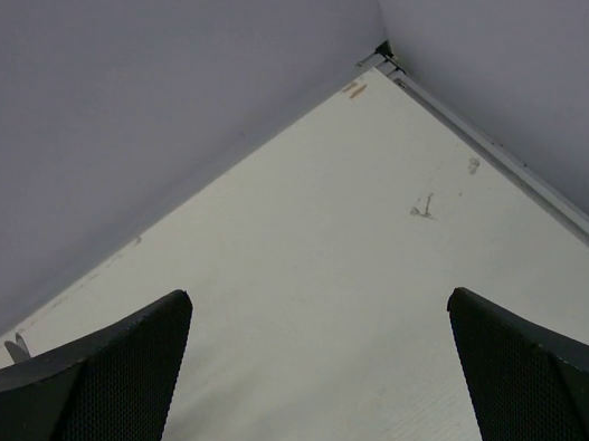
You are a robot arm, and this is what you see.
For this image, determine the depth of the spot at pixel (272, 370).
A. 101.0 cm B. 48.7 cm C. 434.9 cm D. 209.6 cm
B.
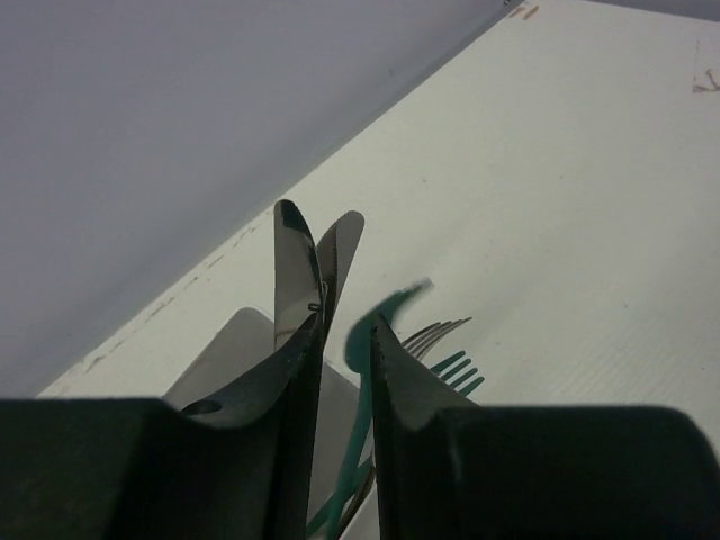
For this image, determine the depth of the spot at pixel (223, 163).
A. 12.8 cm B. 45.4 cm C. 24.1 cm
B.
